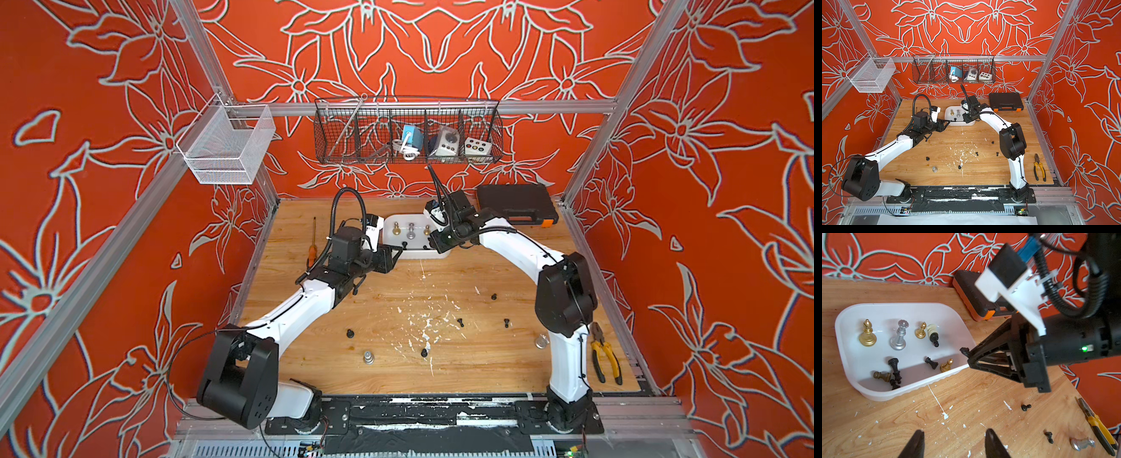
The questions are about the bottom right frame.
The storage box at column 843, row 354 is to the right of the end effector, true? No
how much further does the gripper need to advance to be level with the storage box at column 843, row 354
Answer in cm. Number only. 11.5
